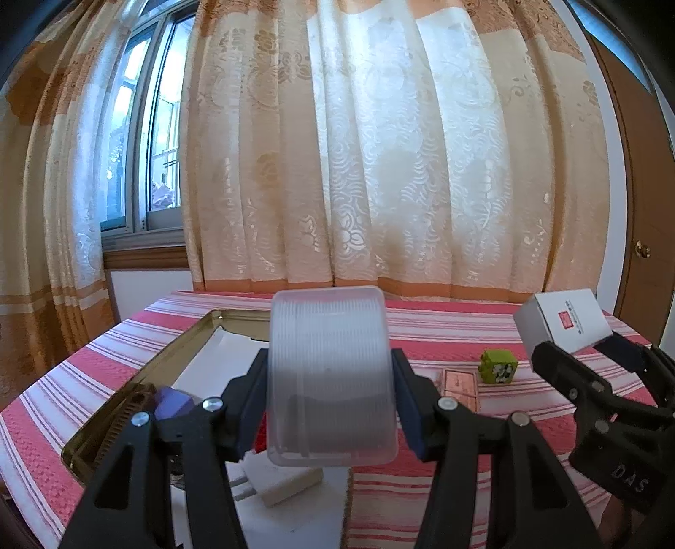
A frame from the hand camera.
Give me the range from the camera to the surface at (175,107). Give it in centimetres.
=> 59.3 cm
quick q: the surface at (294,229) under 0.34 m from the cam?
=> no
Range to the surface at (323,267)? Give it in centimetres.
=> 51.2 cm
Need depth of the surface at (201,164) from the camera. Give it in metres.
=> 0.456 m
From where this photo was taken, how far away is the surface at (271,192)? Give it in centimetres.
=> 47.4 cm
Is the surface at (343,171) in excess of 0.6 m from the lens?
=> no
